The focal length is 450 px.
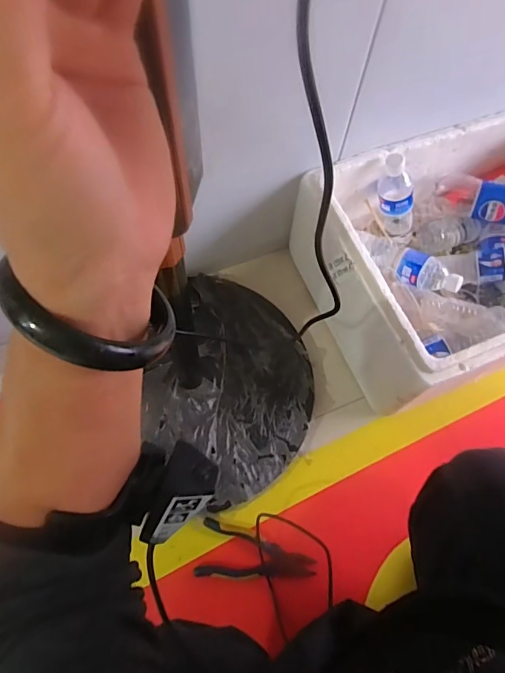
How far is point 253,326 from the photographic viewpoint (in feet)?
2.81

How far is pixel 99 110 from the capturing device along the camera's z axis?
141 mm

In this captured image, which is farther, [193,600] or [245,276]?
[245,276]

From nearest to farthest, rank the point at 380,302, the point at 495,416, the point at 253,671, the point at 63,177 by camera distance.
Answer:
the point at 63,177 → the point at 253,671 → the point at 380,302 → the point at 495,416

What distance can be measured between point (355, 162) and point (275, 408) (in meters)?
0.45

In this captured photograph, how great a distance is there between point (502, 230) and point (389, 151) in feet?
0.98

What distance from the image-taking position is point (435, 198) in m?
0.93

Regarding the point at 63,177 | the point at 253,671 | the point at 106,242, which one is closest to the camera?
the point at 63,177

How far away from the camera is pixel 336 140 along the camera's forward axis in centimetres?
73.4

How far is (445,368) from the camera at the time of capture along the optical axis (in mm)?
630

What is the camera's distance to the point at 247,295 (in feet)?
2.95

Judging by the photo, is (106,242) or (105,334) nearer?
(106,242)

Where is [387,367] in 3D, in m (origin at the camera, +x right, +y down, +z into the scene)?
(0.218, 0.050, 0.716)

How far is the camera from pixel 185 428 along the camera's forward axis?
751 mm

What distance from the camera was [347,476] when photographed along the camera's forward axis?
31.70 inches

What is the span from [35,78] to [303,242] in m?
0.81

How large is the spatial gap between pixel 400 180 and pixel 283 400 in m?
0.46

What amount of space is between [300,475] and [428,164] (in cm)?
63.7

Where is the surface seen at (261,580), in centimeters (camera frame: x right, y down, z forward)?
(1.5, 39.6, 72.3)

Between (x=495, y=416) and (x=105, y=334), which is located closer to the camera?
(x=105, y=334)

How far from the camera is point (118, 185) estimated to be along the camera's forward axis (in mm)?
134

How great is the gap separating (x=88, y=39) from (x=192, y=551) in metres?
0.79

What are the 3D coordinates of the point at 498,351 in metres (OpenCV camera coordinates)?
(0.355, 0.021, 0.643)
